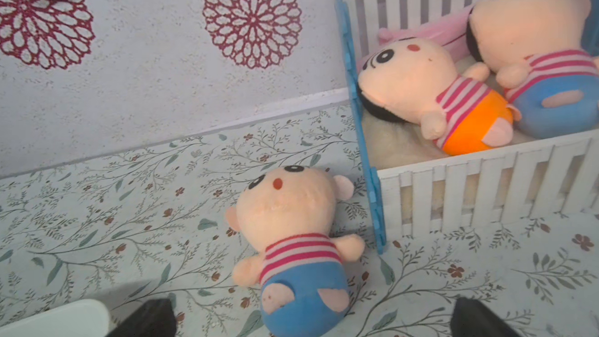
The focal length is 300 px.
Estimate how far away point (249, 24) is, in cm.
53.9
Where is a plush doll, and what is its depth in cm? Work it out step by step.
Position in the image: (281, 215)
Edges: (243, 259), (364, 246)
Size in pixels = √((364 − 243)² + (259 − 246)²) = 122 px
True size ≈ 12.2 cm
Depth = focal length × true size / size in pixels = 300 × 12.2 / 122 = 30.0 cm
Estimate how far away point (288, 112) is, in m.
0.606
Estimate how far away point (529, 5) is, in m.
0.307
